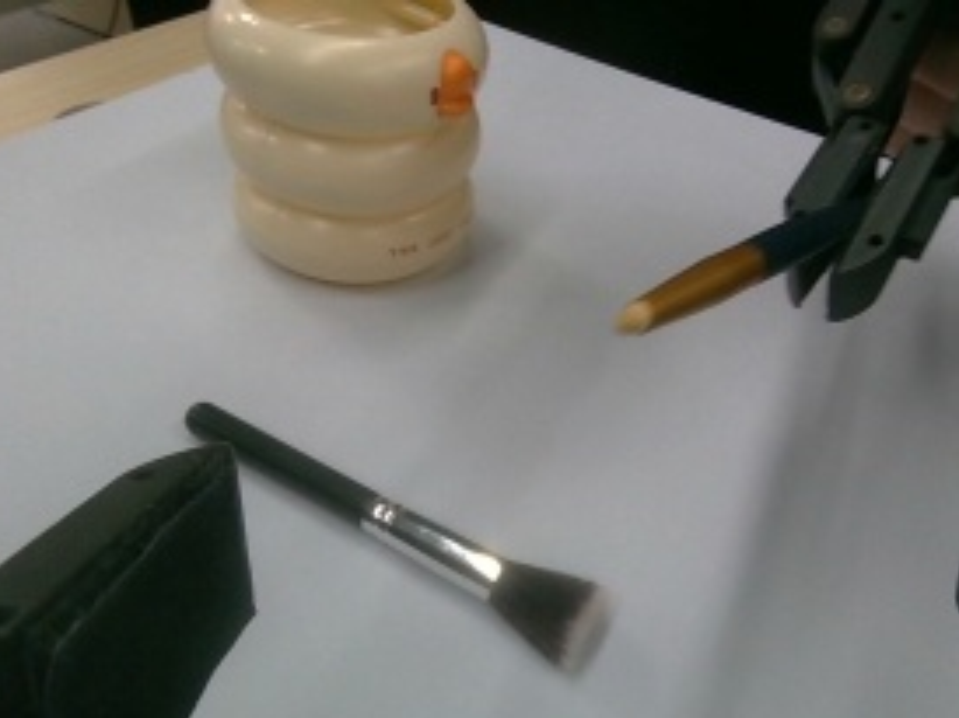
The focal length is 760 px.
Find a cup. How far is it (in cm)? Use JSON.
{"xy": [351, 145], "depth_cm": 27.0}
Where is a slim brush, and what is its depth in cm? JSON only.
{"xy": [715, 285], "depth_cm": 11.4}
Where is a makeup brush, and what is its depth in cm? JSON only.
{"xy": [390, 523], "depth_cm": 22.8}
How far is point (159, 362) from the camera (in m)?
0.27
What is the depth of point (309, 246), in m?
0.30
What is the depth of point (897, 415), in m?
0.31
